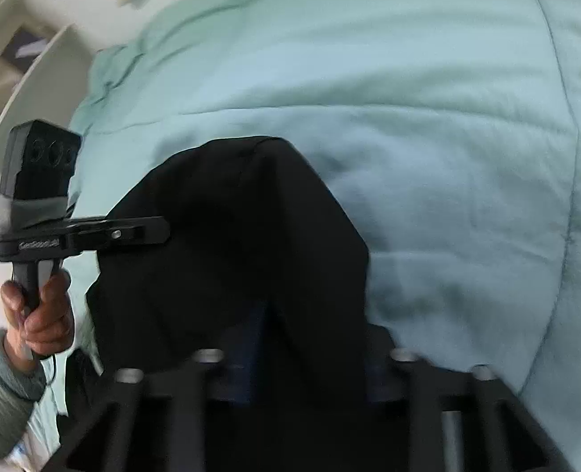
Please report the distance between the lens and the green cover at pixel (440, 115). [millimetres] Leave out the unit.
117
Please report the distance between the lens and the point at (490, 185). [millimetres] Leave out the unit.
97
Please report the distance between the lens and the point at (187, 212). [millimetres] Leave out the unit.
155
Please report the distance between the lens and the point at (185, 31). [millimetres] Leave out the unit.
374
Please report the distance between the lens and the point at (394, 360). [millimetres] Leave out the unit.
71
Please report the distance between the lens and the point at (402, 148). [millimetres] Leave out the unit.
126
